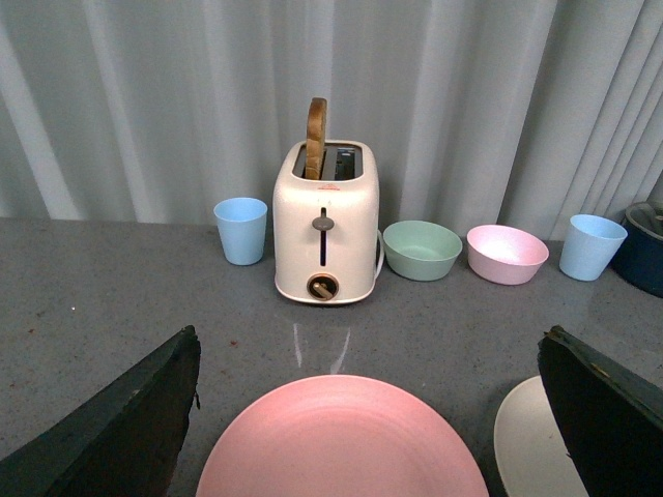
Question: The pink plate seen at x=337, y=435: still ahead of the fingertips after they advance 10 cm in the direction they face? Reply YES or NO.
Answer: YES

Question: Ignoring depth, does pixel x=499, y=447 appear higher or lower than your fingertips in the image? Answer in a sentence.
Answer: Pixel x=499, y=447 is lower in the image.

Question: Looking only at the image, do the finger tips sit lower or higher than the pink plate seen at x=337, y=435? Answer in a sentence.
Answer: In the image, the finger tips appear higher than the pink plate seen at x=337, y=435.

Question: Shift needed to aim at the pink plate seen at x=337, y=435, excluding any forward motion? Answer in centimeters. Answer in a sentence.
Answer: Aiming the tool tip at the pink plate seen at x=337, y=435 without moving forward requires 0.3 cm left and 27.5 cm down.

